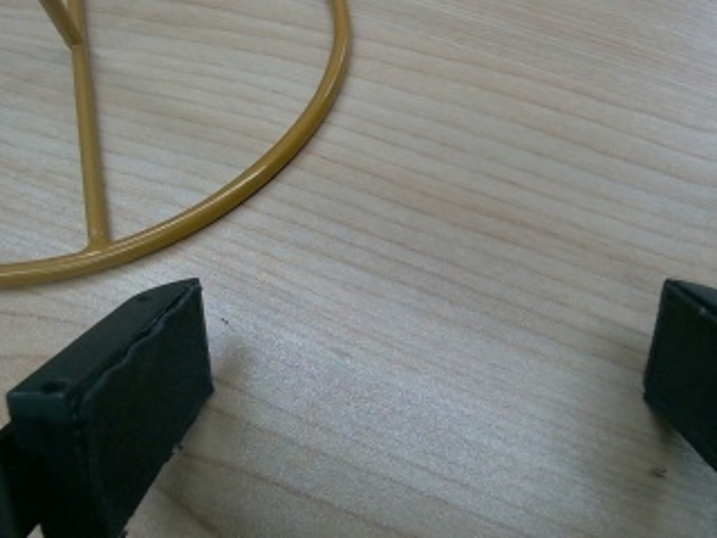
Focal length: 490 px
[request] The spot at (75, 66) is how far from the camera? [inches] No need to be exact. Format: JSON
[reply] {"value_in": 7}
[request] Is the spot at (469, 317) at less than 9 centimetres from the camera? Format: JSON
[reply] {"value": false}
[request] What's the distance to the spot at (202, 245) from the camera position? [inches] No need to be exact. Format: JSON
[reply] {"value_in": 6}
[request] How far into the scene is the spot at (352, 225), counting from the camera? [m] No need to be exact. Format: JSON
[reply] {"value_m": 0.14}
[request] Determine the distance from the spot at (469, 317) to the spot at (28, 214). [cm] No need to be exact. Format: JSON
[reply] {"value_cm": 13}
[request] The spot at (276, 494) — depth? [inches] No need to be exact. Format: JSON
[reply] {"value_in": 4}
